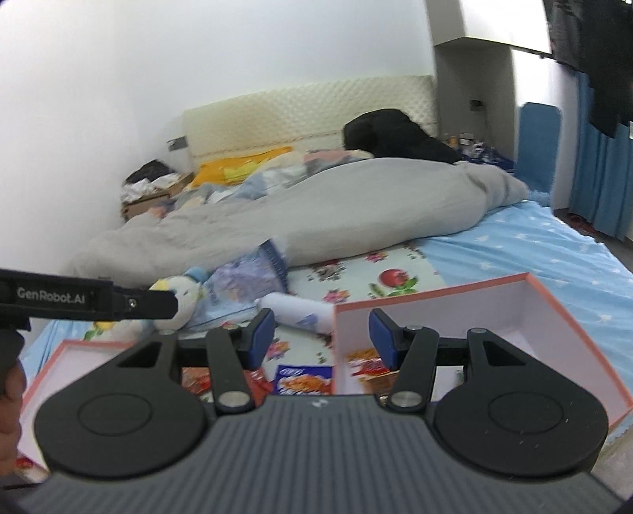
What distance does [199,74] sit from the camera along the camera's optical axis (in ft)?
5.793

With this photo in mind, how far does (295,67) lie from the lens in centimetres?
179.3

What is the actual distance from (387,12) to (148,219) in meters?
2.053

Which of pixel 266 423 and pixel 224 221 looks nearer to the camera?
pixel 266 423

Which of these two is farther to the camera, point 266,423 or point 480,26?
point 480,26

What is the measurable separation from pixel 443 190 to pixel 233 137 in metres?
1.573

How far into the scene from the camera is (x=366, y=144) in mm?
1279

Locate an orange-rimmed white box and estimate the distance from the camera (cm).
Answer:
(529, 315), 40.0 cm

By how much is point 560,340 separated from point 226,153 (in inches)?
81.79

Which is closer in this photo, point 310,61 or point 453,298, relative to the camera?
point 453,298

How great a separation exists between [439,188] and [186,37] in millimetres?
2091

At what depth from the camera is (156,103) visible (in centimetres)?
182.9

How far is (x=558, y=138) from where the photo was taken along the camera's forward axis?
1.182 m

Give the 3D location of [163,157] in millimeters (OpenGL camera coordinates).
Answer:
(-1254, 690, -2030)

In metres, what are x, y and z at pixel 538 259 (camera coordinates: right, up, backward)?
(0.553, -0.038, -0.599)

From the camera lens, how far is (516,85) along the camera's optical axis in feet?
4.492

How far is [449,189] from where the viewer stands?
0.822 metres

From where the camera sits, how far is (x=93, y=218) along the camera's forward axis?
4.545 ft
